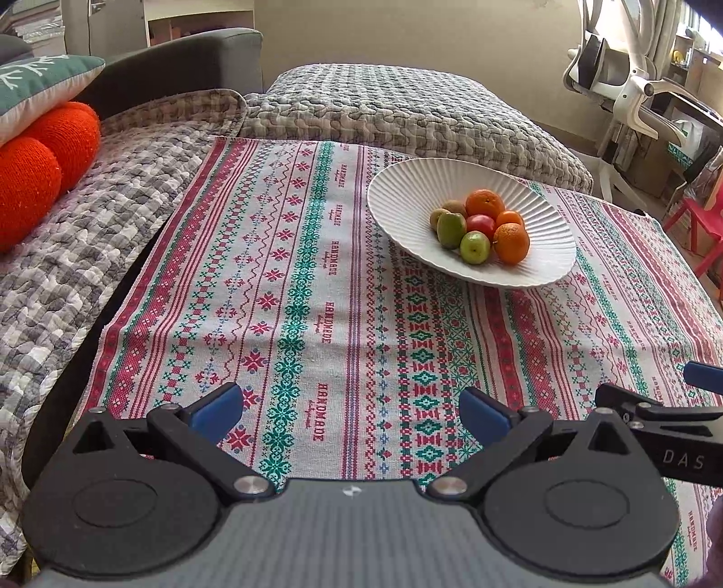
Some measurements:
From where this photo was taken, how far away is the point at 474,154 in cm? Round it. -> Measured from the camera, the point at 474,154 is 44cm away.
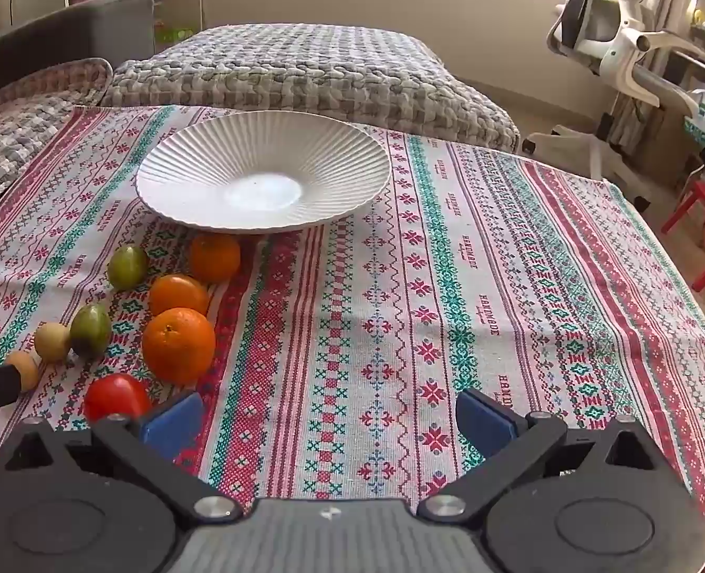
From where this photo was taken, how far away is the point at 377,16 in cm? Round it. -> Measured from the camera, the point at 377,16 is 157cm away.
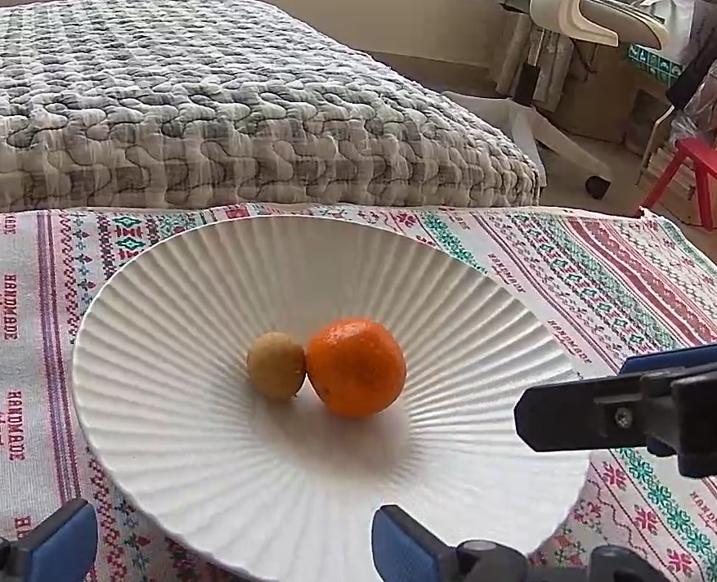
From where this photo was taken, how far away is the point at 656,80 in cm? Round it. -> Measured from the camera, the point at 656,80 is 186cm away.
